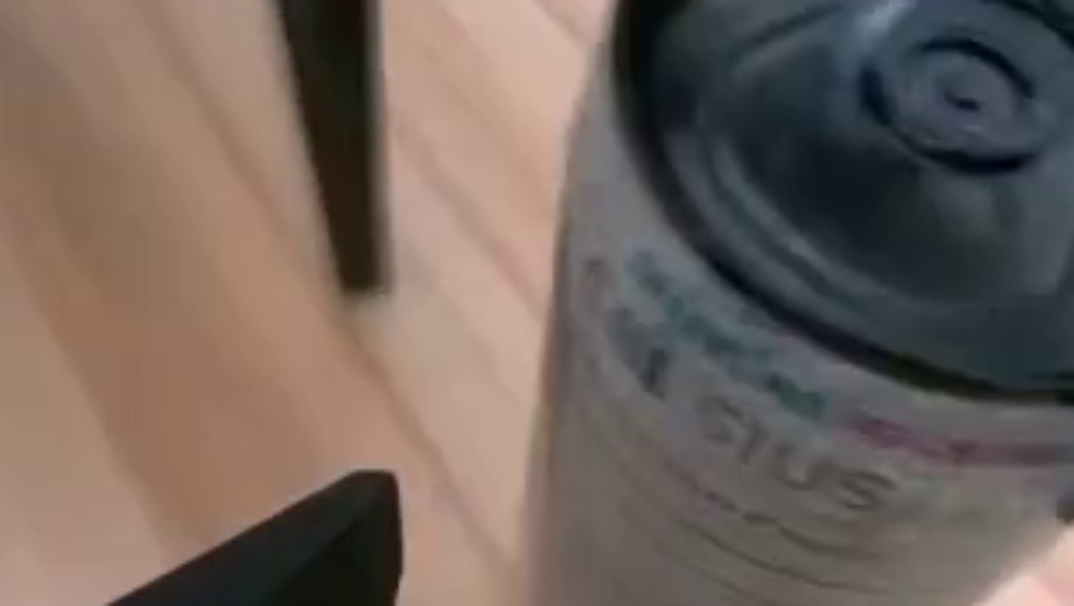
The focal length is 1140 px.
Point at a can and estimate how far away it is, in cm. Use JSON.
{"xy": [939, 183], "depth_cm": 8.8}
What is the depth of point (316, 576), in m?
0.085
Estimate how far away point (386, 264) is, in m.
0.243
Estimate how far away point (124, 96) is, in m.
0.265
